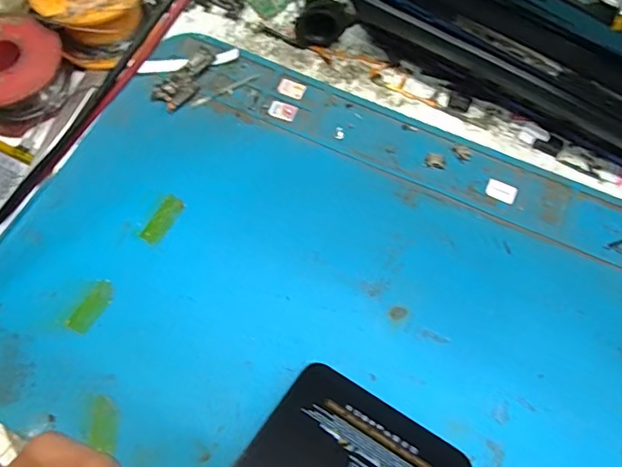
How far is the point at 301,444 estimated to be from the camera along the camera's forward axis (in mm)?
161

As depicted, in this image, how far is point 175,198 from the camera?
228mm

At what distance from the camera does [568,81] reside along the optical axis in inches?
8.19

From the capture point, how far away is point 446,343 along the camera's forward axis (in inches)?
7.93

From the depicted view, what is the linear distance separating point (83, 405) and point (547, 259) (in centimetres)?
20.0

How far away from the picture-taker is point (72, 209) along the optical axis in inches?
8.83

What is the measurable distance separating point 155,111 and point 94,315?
102mm

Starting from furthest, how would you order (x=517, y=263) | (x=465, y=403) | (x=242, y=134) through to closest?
1. (x=242, y=134)
2. (x=517, y=263)
3. (x=465, y=403)

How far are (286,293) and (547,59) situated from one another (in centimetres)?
14.7

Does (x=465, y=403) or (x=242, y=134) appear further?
(x=242, y=134)

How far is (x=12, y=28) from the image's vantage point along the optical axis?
0.782 feet

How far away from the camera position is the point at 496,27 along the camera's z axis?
8.26 inches

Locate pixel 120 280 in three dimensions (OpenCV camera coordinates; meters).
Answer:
(-0.080, 0.020, 0.213)

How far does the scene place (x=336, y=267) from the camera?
0.707 ft

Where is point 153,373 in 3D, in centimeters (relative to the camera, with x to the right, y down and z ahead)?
(-6.3, 5.5, 19.9)

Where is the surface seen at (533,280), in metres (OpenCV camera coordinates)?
(0.096, 0.020, 0.212)

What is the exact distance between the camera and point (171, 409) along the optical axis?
0.636 feet

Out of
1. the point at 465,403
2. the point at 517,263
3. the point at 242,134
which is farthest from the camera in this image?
the point at 242,134

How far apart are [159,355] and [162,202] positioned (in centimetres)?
6.8

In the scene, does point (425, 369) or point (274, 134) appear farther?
point (274, 134)

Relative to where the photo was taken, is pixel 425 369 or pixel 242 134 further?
pixel 242 134

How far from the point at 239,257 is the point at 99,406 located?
7.9 centimetres

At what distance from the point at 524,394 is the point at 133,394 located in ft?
0.502
